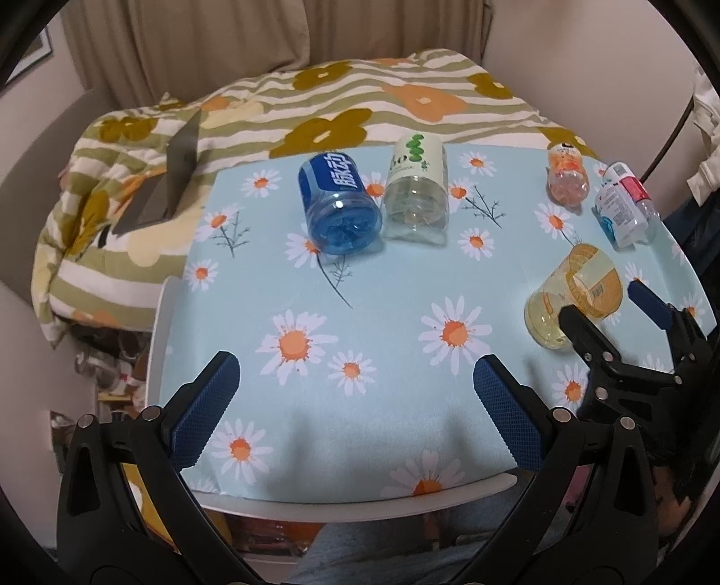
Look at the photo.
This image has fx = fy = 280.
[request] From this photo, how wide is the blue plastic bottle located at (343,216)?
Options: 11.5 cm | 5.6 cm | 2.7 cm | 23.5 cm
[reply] 5.6 cm
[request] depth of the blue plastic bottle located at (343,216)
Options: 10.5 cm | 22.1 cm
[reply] 22.1 cm
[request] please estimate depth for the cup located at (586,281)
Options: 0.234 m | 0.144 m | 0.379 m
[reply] 0.144 m
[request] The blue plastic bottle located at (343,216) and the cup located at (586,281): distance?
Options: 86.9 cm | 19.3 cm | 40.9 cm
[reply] 19.3 cm
